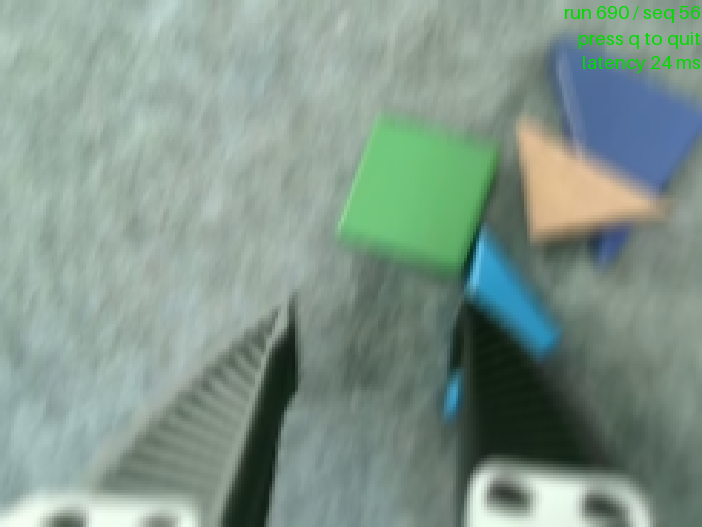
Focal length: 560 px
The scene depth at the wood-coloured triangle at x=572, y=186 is 5 in.
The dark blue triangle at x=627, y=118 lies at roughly 5 in from the camera.
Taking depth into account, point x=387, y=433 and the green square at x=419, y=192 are 2 in apart.
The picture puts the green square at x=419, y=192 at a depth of 5 in.
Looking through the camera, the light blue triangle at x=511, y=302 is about 5 in away.
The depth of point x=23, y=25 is 6 in.
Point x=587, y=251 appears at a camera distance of 5 in.
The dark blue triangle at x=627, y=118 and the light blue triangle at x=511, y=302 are 2 in apart.
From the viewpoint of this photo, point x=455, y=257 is 5 in away.
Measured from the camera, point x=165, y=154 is 6 in away.
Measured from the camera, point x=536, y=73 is 6 in away.
